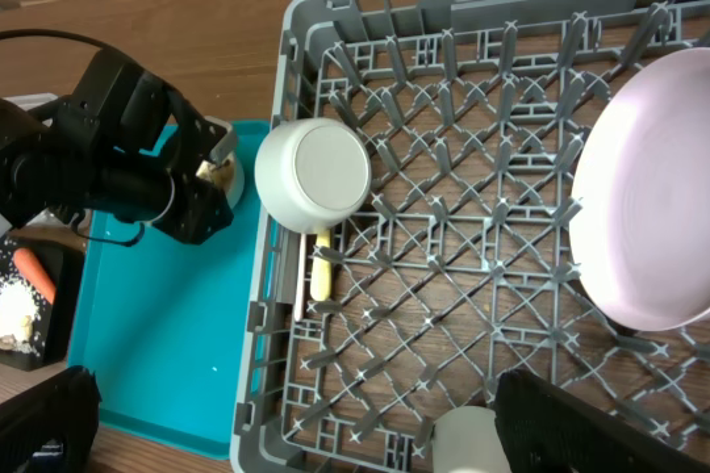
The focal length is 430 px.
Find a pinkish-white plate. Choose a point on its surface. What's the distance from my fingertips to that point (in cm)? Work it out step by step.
Where the fingertips would meet: at (295, 391), depth ≈ 9.5 cm
Pinkish-white plate: at (646, 189), depth ≈ 30.6 cm
Ahead = object depth - fingertip depth = 30.6 - 9.5 = 21.1 cm
Right of the fingertips ≈ 25.4 cm
Down from the fingertips ≈ -6.7 cm
Distance = sqrt(ahead^2 + right^2 + down^2) = sqrt(21.1^2 + 25.4^2 + (-6.7)^2) = 33.7 cm
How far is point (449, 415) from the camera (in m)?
0.382
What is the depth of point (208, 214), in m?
0.436
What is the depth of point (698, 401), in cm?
33.2
